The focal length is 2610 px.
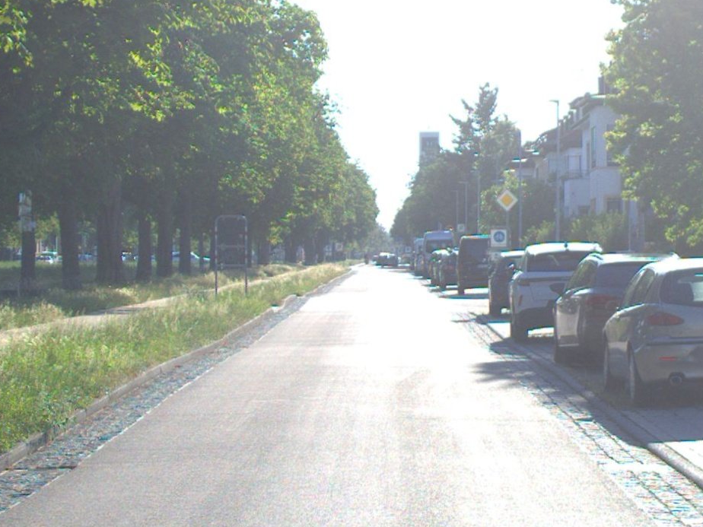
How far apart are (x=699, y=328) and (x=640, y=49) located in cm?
3554

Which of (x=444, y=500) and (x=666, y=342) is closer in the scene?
(x=444, y=500)

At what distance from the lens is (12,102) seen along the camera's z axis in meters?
52.1

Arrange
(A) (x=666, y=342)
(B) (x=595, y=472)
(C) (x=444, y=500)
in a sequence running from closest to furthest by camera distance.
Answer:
(C) (x=444, y=500) → (B) (x=595, y=472) → (A) (x=666, y=342)

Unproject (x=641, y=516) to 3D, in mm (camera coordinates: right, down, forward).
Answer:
(1687, 1466, 15130)

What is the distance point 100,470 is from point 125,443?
212cm

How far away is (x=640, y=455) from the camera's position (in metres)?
19.5

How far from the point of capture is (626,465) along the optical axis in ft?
61.2

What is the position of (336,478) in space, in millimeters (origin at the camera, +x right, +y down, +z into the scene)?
(-97, 1422, 17339)

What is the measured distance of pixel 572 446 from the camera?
2007 centimetres

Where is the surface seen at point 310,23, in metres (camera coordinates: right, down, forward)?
(-1.26, -7.22, 79.02)

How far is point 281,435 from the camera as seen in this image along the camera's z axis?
69.4 ft

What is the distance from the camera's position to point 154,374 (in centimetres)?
2890

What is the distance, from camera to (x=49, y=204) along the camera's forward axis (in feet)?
206

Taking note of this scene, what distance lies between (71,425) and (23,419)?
1045 millimetres

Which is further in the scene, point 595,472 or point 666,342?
point 666,342

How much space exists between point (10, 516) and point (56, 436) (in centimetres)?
534

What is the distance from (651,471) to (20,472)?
443cm

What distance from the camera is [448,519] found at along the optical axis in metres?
14.8

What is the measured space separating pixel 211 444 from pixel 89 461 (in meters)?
1.34

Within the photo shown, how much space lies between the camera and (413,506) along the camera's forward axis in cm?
1556

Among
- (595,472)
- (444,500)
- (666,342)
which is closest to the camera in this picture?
(444,500)

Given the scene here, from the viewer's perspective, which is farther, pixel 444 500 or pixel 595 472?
pixel 595 472
